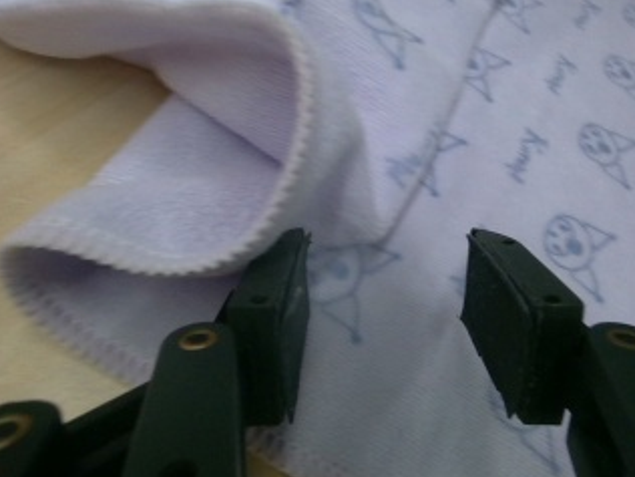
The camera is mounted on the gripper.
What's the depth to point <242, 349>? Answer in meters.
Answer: Close to 0.070 m.
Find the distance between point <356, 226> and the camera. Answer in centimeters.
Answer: About 10.6 cm.
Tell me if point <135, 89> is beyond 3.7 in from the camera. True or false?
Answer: true
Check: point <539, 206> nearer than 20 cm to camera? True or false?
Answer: true
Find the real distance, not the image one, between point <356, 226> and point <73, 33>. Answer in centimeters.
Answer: It's about 9.1 cm.
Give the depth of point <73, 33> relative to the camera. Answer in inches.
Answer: About 4.7 in.
